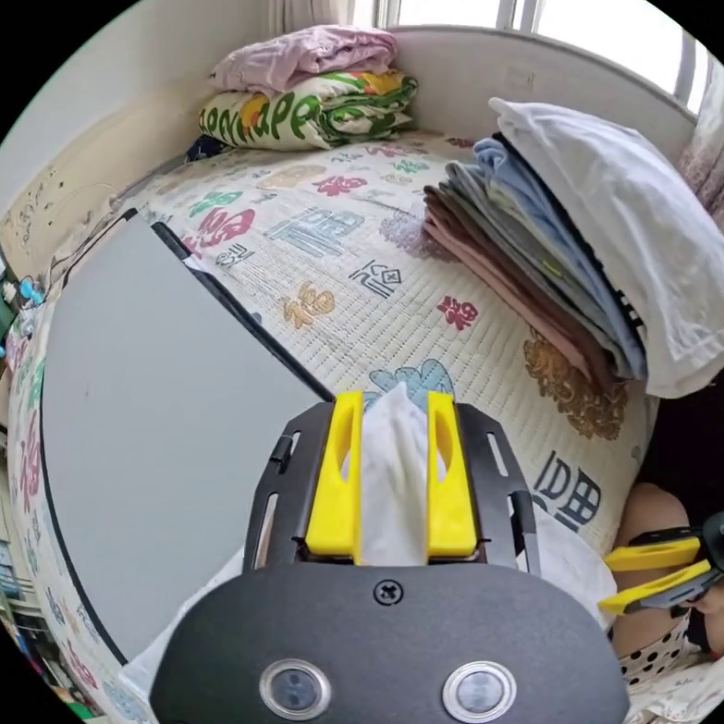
The range from the camera to pixel <533, 229> is 436mm.
Between pixel <280, 284> and pixel <196, 256>, the one closer to the camera is pixel <280, 284>.
Relative to pixel <448, 358>, pixel <275, 274> is further back by 140mm.
The estimated distance from pixel <196, 256> to pixel <379, 530> is 831mm.
